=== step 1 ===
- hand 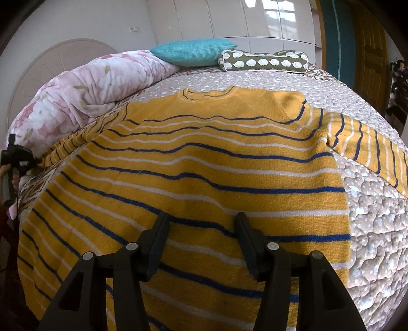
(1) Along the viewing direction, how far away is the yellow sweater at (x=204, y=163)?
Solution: 161mm
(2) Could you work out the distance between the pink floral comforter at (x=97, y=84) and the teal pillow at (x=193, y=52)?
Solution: 472mm
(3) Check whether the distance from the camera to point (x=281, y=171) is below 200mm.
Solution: Yes
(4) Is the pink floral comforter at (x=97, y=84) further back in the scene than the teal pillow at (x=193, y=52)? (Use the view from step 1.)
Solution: No
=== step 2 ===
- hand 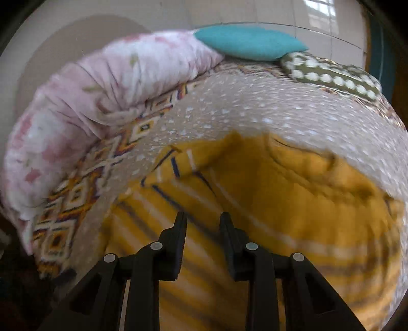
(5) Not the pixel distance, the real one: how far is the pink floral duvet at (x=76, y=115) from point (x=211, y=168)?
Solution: 352mm
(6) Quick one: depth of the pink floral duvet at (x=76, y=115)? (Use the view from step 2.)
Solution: 271mm
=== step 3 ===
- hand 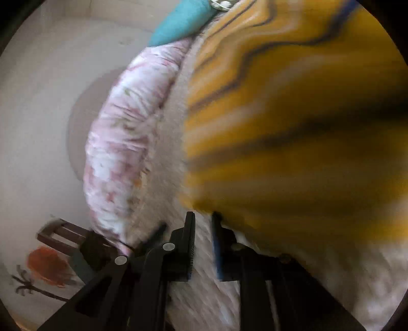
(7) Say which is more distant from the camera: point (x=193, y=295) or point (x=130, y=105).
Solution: Point (x=130, y=105)
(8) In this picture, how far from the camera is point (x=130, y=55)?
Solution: 1299mm
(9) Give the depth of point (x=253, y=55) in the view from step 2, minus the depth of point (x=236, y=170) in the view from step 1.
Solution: 320mm
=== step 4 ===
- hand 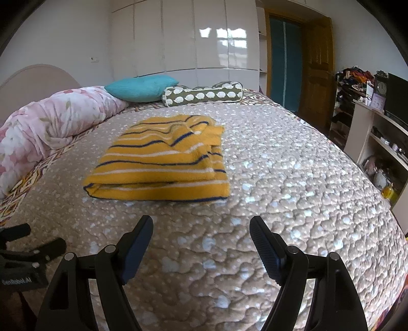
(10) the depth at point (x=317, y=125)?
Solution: 2141mm
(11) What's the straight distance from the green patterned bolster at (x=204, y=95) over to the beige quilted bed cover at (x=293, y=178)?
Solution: 664mm
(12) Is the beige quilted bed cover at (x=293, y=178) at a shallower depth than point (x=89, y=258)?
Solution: No
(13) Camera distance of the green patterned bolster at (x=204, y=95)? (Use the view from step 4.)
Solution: 731mm
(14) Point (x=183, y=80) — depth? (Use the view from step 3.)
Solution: 404mm
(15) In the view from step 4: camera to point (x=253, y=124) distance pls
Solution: 444mm
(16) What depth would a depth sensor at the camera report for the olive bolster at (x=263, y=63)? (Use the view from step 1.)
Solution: 511mm
